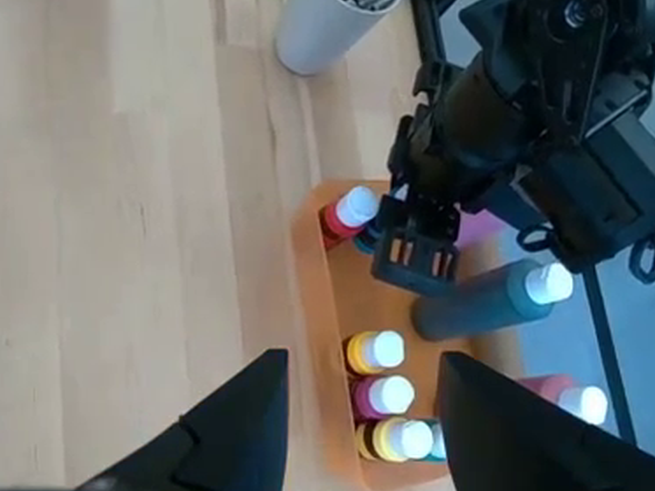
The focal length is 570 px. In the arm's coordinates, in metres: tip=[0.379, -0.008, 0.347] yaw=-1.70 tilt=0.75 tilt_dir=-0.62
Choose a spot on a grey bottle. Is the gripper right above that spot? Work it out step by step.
Grey bottle: pixel (504, 295)
Spot straight below the gripper: (136, 426)
Gap right in the picture ≈ 0.254 m
Gap up in the picture ≈ 0.100 m
Picture right, in the arm's axes = (cos(yaw), sin(yaw)) = (cos(-1.70), sin(-1.70)) = (-0.129, -0.992)
Picture up, in the arm's axes = (-sin(yaw), cos(yaw)) = (0.992, -0.129)
Move = gap right × picture right + gap up × picture up = 0.254 × (-0.129, -0.992) + 0.100 × (0.992, -0.129) = (0.066, -0.265) m
New position = tip + move = (0.379, -0.008) + (0.066, -0.265) = (0.445, -0.273) m
Distance to move = √(0.066² + (-0.265)²) = 0.273 m
Lined up (within 0.02 m)? 0.273 ≥ 0.02, so no
